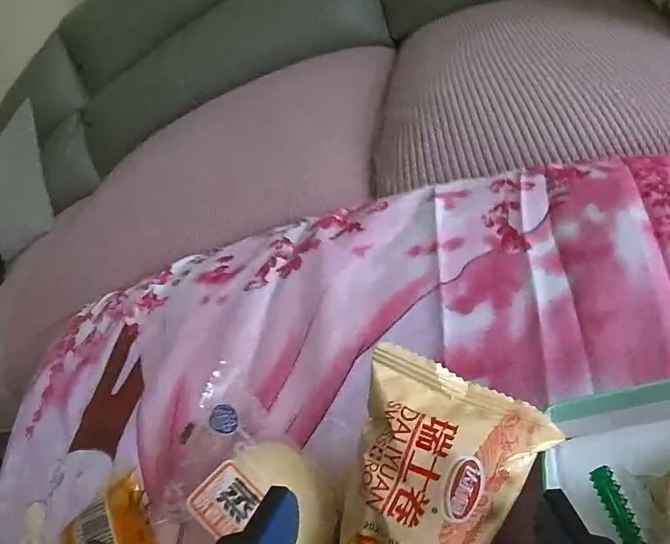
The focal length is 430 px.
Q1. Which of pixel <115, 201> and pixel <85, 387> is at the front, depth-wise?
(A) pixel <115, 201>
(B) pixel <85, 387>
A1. (B) pixel <85, 387>

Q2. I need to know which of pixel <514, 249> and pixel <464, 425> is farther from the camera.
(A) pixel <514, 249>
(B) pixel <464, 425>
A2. (A) pixel <514, 249>

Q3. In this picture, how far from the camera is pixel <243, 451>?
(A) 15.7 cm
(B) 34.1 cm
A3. (A) 15.7 cm

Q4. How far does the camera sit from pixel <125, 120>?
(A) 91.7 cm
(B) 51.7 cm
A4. (A) 91.7 cm

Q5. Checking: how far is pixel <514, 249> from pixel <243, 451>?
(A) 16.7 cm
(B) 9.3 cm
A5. (A) 16.7 cm

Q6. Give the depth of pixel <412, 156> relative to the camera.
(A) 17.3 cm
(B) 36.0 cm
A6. (B) 36.0 cm

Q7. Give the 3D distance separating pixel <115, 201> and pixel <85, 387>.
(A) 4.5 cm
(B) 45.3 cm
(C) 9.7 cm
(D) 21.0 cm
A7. (B) 45.3 cm

